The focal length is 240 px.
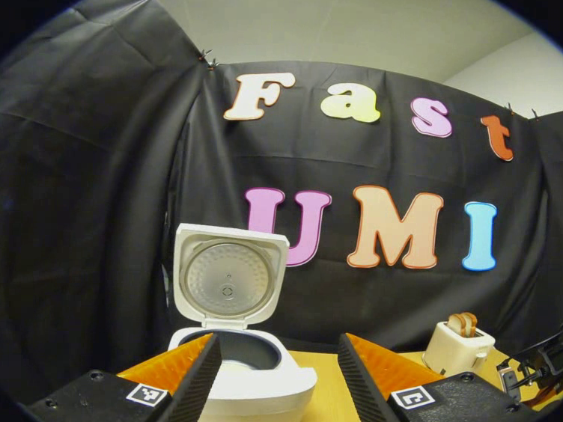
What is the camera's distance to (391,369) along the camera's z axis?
3.34 inches

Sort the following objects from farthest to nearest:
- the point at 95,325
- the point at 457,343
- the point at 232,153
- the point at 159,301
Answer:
the point at 232,153 → the point at 159,301 → the point at 95,325 → the point at 457,343

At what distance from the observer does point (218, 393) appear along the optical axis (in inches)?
7.71

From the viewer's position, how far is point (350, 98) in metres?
0.849

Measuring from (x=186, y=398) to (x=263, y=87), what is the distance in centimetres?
111.7

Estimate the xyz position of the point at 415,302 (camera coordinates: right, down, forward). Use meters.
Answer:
(0.500, 0.374, 0.722)

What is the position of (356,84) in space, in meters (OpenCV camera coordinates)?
(0.313, -0.616, 0.853)

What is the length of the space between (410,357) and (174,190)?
1.084 meters

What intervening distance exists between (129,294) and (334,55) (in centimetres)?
142.8

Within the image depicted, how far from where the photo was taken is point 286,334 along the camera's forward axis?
2.568ft

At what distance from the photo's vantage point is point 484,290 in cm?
64.9

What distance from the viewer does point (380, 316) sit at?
2.420ft

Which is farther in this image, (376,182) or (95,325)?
(376,182)

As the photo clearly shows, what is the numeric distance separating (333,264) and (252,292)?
379 millimetres

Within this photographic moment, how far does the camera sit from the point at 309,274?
2.632ft

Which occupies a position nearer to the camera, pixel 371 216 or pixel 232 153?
pixel 371 216

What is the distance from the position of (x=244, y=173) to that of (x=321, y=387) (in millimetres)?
834

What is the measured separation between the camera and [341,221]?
0.802 meters

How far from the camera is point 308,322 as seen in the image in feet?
2.549

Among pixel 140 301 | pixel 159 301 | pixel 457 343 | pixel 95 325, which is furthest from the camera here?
pixel 159 301

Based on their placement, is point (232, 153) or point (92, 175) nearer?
point (92, 175)

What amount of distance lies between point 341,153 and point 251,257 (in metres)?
0.561

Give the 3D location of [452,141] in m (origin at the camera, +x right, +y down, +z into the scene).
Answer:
(0.701, -0.349, 0.769)
